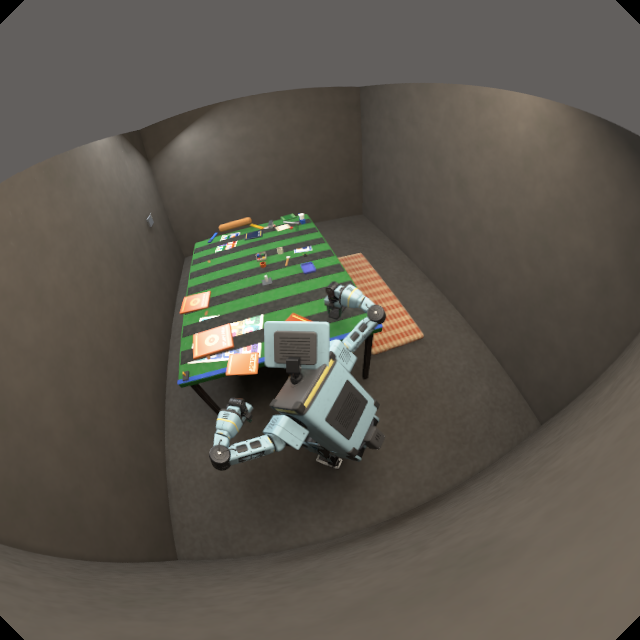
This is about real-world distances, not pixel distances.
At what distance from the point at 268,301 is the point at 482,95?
263.5cm

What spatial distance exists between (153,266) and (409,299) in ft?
10.63

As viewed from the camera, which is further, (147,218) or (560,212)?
(147,218)

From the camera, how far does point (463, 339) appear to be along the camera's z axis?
8.439 feet

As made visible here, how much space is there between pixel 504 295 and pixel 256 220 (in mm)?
3899

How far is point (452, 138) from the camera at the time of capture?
194.7 centimetres

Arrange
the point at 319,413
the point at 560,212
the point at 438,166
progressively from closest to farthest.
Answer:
the point at 319,413 < the point at 560,212 < the point at 438,166

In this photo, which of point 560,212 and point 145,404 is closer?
point 560,212

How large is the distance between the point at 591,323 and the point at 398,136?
10.022ft

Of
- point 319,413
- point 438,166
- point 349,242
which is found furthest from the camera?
point 349,242

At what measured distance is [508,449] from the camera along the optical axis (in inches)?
66.75

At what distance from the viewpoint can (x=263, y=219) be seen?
14.044ft

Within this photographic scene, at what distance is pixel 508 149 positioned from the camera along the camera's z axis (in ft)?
4.64

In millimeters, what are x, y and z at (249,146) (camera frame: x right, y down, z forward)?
(-1080, -2659, 3316)

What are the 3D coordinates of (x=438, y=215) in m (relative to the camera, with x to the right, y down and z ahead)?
(1.378, -1.215, 2.675)

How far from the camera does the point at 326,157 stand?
3.79m

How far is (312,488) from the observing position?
173.5 cm

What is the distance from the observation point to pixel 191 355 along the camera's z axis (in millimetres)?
1765

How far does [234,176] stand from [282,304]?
9.345 feet

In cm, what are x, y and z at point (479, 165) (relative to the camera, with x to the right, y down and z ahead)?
(145.7, -141.1, 179.7)

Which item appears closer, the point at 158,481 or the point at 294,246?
the point at 158,481

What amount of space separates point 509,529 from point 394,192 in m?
3.94

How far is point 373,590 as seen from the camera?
0.25m
